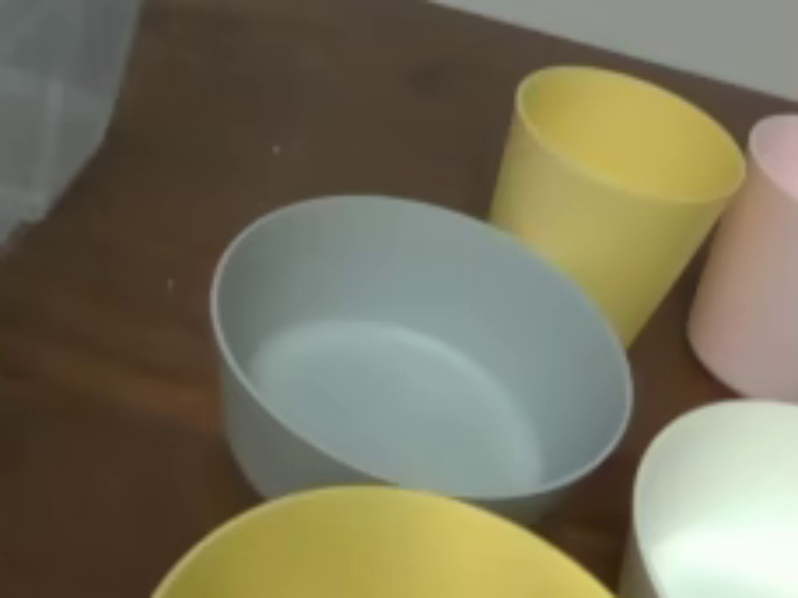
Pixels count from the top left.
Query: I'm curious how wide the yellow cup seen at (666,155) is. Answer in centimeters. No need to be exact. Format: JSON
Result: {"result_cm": 7}
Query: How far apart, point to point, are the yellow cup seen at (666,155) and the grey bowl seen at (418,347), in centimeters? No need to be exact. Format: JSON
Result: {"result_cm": 11}
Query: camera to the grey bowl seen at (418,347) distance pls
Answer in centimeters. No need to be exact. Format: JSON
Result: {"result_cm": 37}
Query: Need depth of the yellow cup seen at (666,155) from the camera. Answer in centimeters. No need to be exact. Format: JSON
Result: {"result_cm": 39}
